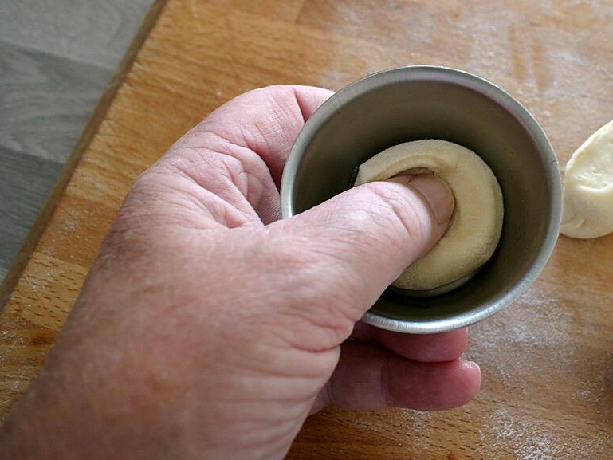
Q: Report the depth value at the spot at (186, 70).
A: 13.4 inches.
Q: How much further away from here is the spot at (90, 177) than the rolled dough piece at (465, 216)?
A: 2.8 inches.
Q: the spot at (528, 338) or the silver metal cup at (455, 123) nearer to camera
A: The silver metal cup at (455, 123).
Q: How far is the spot at (250, 147) from where the picture was taken?
A: 10.6 inches.
Q: Measure how far the spot at (90, 177) and the silver metal cup at (455, 123) are from each other.
A: 5.7 inches.
